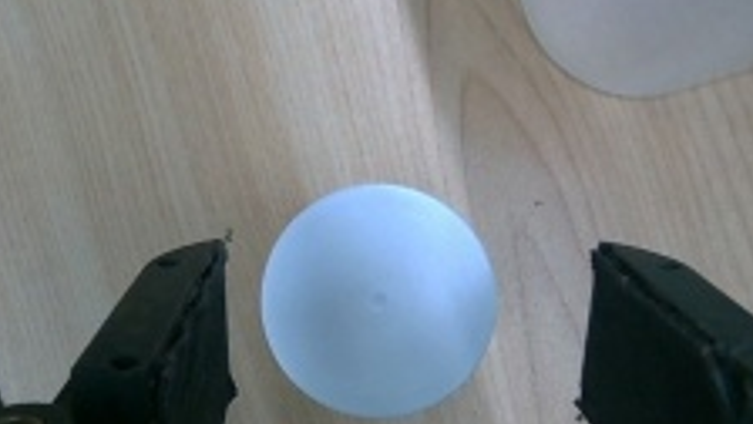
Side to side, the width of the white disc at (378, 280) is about 0.039 m.
